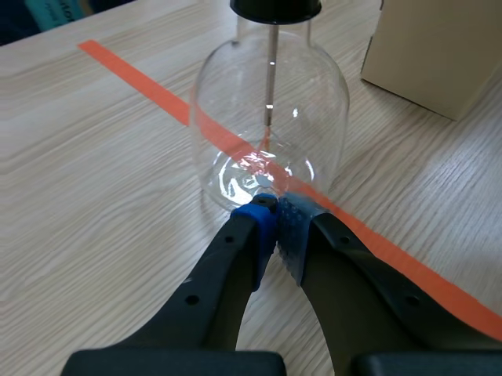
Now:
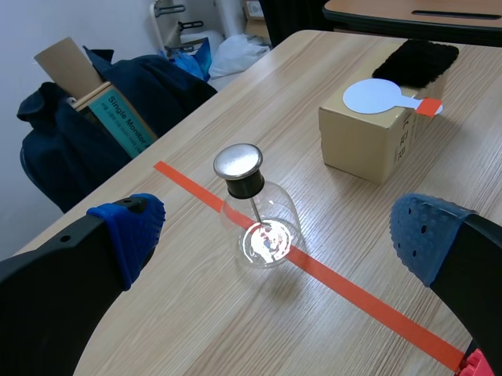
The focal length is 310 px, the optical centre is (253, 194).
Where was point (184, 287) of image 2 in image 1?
[89, 237]
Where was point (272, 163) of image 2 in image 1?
hidden
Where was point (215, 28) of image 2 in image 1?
out of view
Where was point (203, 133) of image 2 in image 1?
[170, 18]
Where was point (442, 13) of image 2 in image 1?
out of view
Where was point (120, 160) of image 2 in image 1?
[22, 30]
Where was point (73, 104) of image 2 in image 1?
out of view
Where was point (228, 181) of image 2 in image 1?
out of view
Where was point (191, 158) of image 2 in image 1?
[145, 44]
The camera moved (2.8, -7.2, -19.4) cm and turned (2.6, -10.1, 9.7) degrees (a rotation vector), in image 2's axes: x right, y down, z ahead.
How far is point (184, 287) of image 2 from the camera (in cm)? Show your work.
Match in image 1: (89, 237)
Lens distortion: small
Corrected for the turn = (89, 237) rotated by (-2.6, 10.1, -9.7) degrees = (162, 269)
Disparity in x = 162 - 184 = -22 px
Pixels from centre = 162 - 253 = -91 px
Depth = (focal length * move right - pixels from centre * move ahead) / disparity = (310 * 2.8 - (-91) * (-19.4)) / (-22) = (868 - 1765.4) / (-22) = -897.4 / (-22) = 40.8 cm
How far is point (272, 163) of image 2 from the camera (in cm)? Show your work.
Match in image 1: hidden, so can't triangulate
Depth ~ 50.7 cm
